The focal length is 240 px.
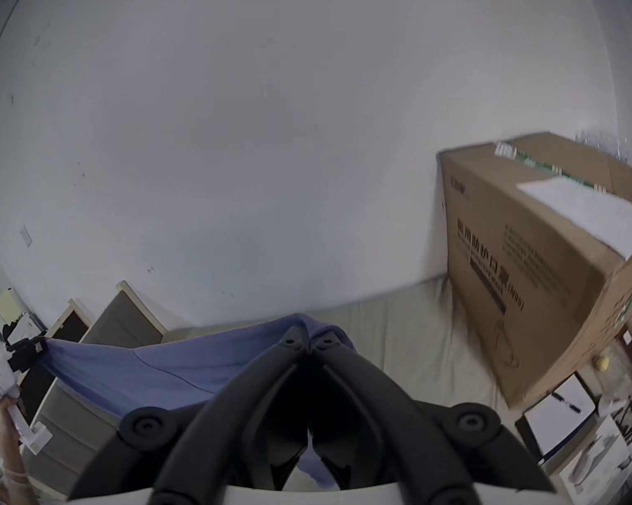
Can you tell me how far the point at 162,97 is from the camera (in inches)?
20.70

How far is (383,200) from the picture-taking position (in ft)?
2.41

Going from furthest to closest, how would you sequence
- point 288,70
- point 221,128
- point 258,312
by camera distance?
point 258,312 → point 221,128 → point 288,70

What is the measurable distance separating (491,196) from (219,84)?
77.2 cm

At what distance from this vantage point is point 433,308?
782 millimetres

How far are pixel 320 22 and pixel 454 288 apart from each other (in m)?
1.00

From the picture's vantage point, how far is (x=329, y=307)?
972 millimetres

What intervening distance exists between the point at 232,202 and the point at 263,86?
38.3cm

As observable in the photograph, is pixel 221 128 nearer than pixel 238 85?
No

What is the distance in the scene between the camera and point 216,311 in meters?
1.05

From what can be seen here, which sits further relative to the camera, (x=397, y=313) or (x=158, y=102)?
(x=397, y=313)

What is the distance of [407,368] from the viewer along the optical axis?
0.64m

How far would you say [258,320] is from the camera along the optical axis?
3.441 ft

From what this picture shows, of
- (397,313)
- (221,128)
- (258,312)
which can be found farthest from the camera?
(258,312)

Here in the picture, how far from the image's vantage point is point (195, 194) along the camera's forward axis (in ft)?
2.36

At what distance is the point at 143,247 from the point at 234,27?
915 mm

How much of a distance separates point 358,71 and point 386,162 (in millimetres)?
286

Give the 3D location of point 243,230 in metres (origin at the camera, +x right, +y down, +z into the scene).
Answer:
(-0.254, -0.074, 0.799)

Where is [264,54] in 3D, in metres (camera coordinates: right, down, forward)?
(-0.139, -0.541, 0.480)

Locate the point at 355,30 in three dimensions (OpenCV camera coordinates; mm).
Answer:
(116, -596, 438)

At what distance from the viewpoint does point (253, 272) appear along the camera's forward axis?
2.963 feet

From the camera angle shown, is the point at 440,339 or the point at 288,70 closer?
the point at 288,70

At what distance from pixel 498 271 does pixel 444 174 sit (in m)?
0.35
